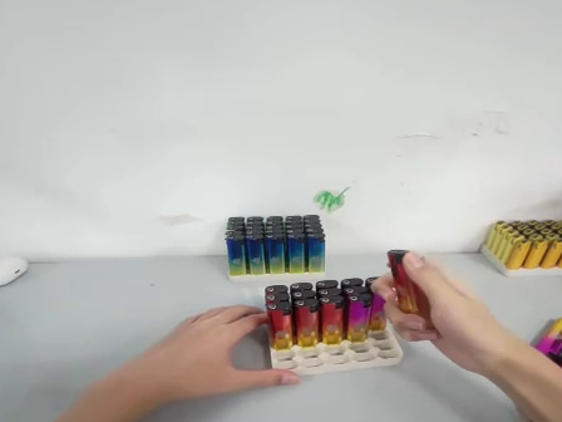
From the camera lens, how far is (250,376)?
1.005 ft

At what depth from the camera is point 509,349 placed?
9.23 inches

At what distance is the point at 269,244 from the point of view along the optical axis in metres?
0.458

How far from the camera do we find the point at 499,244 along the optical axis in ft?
1.607

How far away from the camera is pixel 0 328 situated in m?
0.435

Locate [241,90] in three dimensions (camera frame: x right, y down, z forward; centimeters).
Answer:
(-3.9, -16.7, 45.8)

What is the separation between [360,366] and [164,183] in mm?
354

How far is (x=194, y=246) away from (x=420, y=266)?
1.168 feet

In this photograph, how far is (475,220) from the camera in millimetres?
504

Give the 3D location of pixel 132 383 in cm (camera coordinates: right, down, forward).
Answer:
(-10.2, 15.7, 26.6)

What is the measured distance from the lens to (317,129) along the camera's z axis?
465 millimetres

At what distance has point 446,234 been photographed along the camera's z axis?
1.697 feet

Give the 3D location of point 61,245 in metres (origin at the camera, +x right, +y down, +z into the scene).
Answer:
(-0.296, 0.065, 0.565)

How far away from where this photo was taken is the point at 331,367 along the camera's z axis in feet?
1.074
